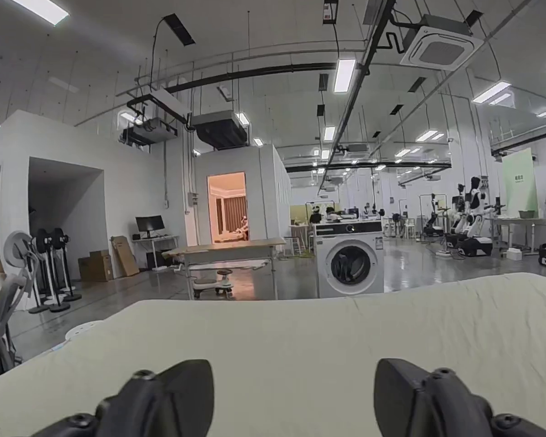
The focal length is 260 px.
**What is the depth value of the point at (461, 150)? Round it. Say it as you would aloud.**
five hundred seventy-five centimetres

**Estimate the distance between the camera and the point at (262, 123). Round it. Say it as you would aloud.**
nine hundred eighty-two centimetres

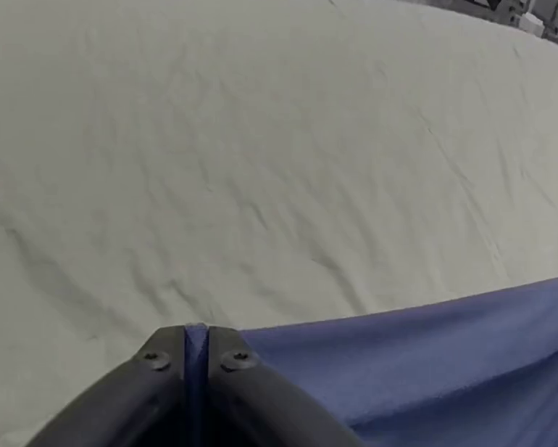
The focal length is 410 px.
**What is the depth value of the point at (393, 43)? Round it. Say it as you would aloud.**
sixty-eight centimetres

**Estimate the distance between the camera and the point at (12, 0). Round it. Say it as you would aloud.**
fifty-two centimetres

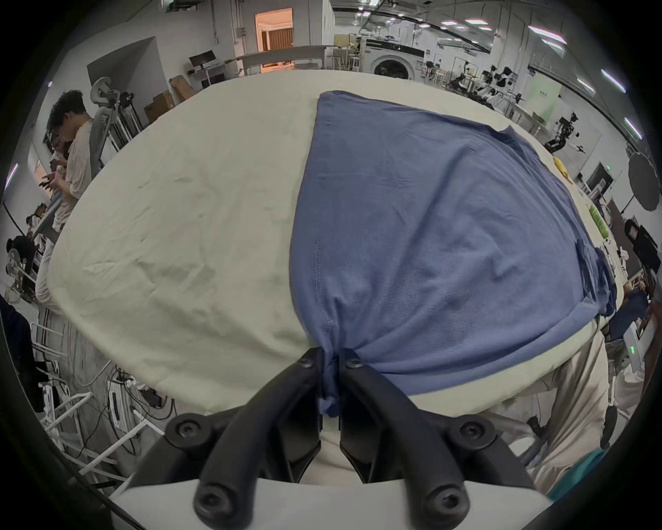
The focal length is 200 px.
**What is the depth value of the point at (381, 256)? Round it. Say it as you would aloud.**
eighteen centimetres

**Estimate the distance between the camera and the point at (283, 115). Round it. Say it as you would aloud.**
twenty-six centimetres

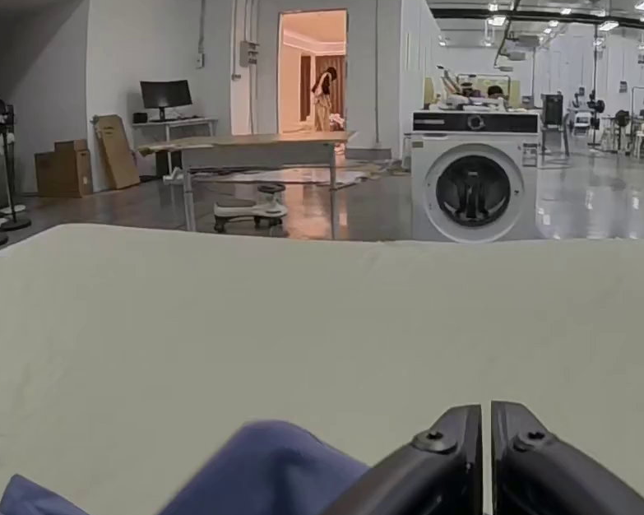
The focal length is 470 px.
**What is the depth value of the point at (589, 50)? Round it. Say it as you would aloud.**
six hundred sixty-eight centimetres

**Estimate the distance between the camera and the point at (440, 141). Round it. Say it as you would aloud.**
two hundred centimetres

